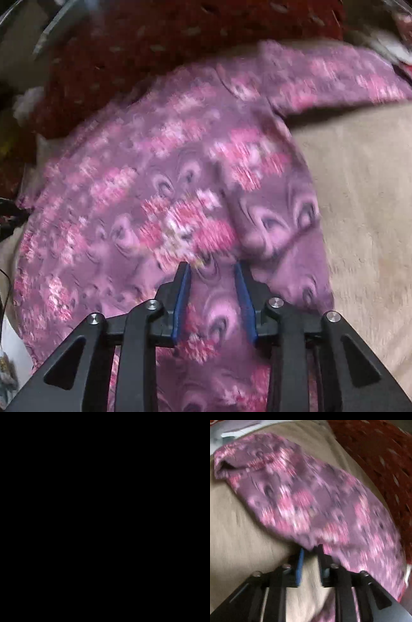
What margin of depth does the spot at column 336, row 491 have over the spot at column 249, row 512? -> Approximately 2.0 inches.
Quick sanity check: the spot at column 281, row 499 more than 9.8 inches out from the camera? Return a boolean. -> False
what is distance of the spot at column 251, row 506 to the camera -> Approximately 3.9 inches.
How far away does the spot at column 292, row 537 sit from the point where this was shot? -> Approximately 4.4 inches.
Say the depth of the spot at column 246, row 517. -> Approximately 4.0 inches.
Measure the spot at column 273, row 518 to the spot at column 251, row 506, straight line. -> Approximately 1.2 inches.
